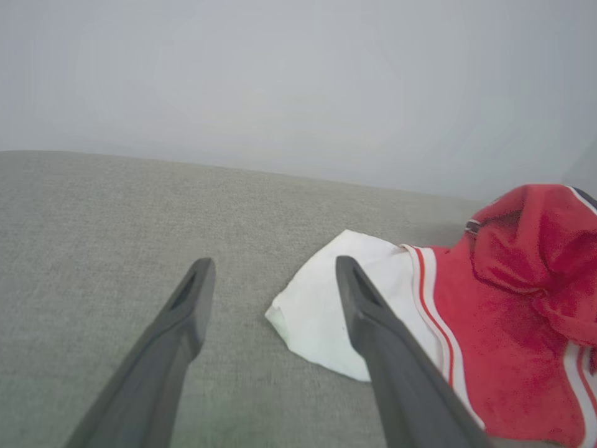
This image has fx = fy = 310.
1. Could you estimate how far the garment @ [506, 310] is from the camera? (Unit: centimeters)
Looks like 24.2 cm.
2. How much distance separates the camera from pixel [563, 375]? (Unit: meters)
0.204 m from the camera.
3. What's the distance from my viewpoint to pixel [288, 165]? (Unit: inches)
Maybe 21.1 in.
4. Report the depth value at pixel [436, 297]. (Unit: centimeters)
Maybe 23.4 cm.
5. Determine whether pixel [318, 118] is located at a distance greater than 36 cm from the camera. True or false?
True
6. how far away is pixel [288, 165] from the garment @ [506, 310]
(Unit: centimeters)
Approximately 38.3 cm.
